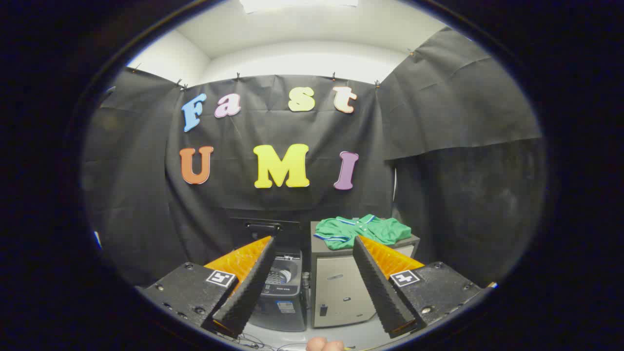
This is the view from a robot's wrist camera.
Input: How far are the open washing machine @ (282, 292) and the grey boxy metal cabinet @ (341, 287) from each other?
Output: Straight line: 23.6 centimeters.
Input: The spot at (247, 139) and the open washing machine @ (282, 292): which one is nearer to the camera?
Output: The open washing machine @ (282, 292), by the look of it.
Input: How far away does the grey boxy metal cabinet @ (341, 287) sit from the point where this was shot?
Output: Roughly 43.6 centimeters from the viewpoint.
